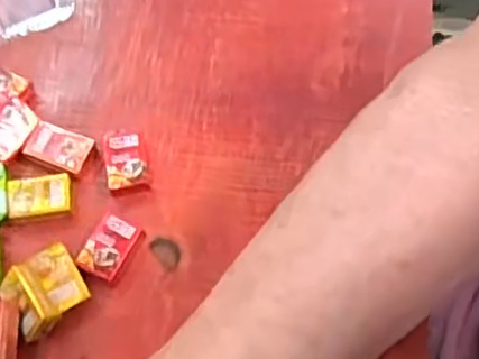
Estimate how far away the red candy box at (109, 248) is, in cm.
27.7
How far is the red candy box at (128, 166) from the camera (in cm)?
29.0
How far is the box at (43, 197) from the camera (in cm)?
28.5
